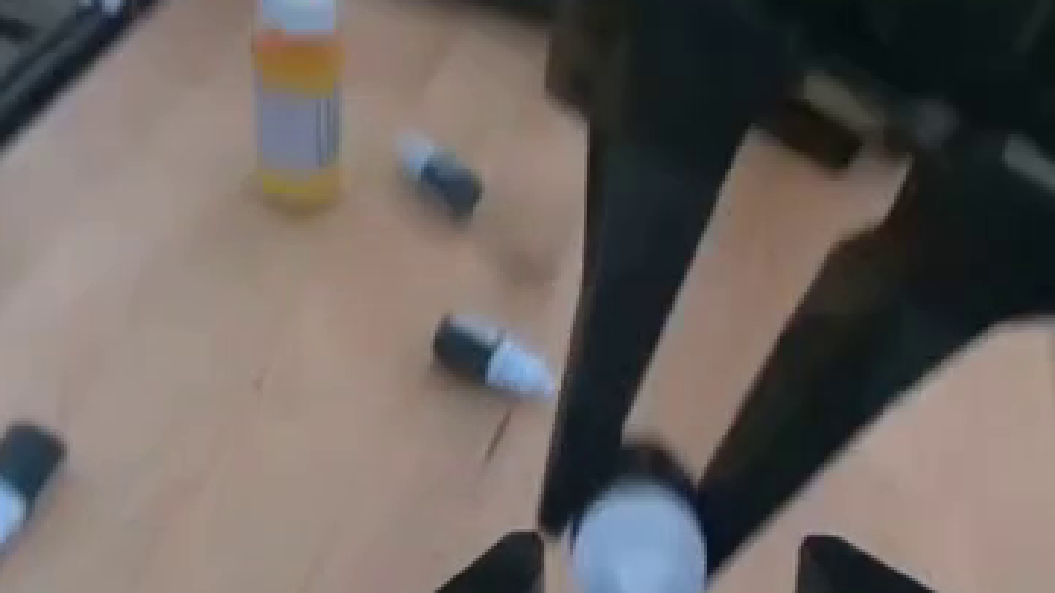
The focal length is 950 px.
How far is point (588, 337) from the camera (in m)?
0.140
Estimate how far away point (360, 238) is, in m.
0.401
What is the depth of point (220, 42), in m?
0.466
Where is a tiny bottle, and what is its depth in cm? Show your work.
Position in the image: (293, 42)
Endpoints: (255, 61), (340, 61)
Size in pixels = 340 - 255 = 85 px
Actual size ≈ 3.1 cm
Depth = focal length * actual size / size in pixels = 950 * 3.1 / 85 = 34.6 cm
